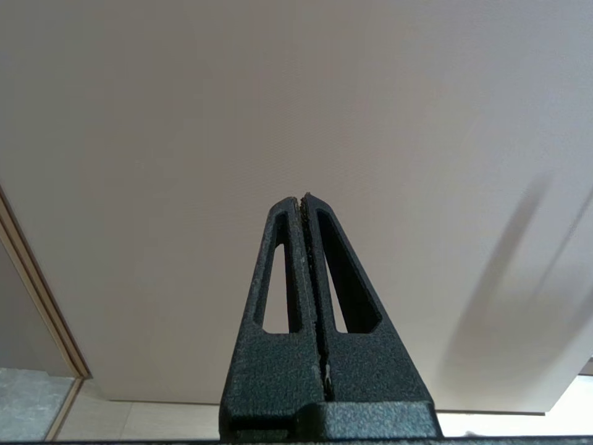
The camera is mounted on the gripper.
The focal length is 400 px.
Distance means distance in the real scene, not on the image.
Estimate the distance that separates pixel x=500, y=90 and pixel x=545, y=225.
About 222mm

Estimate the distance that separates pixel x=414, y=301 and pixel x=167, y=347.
About 469mm

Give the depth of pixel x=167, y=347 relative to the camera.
About 774mm

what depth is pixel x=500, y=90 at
About 481mm

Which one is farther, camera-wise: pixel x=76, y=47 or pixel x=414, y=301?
Pixel x=414, y=301

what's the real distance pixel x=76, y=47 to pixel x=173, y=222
About 259mm

